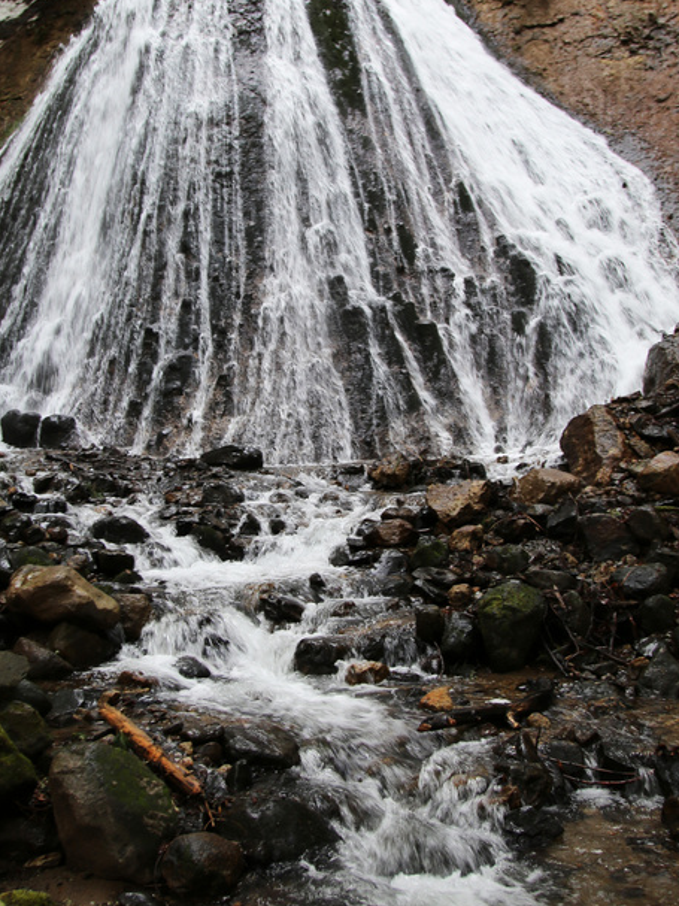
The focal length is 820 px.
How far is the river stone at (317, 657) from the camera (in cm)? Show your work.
Edges: (294, 655), (347, 655)
True size ≈ 29.2 cm
Size in pixels = 347 − 294 = 53 px
Depth = focal length × true size / size in pixels = 820 × 29.2 / 53 = 451.8 cm
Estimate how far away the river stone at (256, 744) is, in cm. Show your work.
Edges: (223, 744), (298, 744)
True size ≈ 31.6 cm
Size in pixels = 298 − 223 = 75 px
Depth = focal length × true size / size in pixels = 820 × 31.6 / 75 = 345.5 cm
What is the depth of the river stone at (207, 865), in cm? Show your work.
Edges: (159, 865), (245, 865)
True size ≈ 28.8 cm
Size in pixels = 245 − 159 = 86 px
Depth = focal length × true size / size in pixels = 820 × 28.8 / 86 = 274.6 cm
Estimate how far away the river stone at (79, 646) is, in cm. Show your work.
Edges: (48, 636), (114, 656)
True size ≈ 36.4 cm
Size in pixels = √((114 − 48)² + (656 − 636)²) = 69 px
Depth = focal length × true size / size in pixels = 820 × 36.4 / 69 = 432.6 cm
